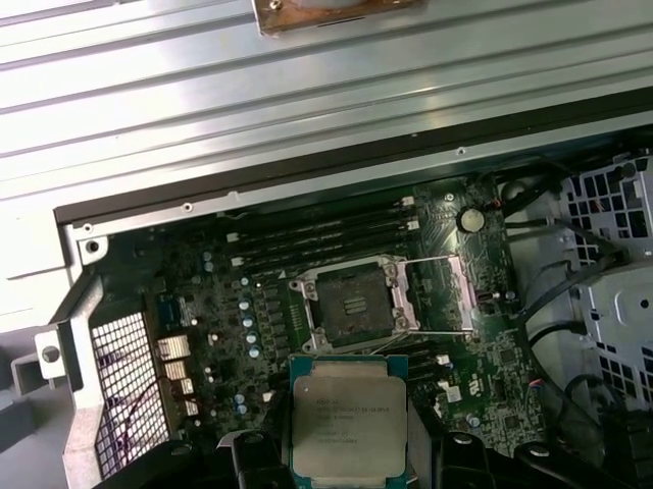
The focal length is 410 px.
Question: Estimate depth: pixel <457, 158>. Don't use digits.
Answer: twenty centimetres

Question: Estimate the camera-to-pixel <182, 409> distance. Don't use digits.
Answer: thirty-three centimetres

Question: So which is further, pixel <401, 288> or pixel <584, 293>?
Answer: pixel <401, 288>

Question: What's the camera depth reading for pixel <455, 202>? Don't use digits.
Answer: thirty-five centimetres

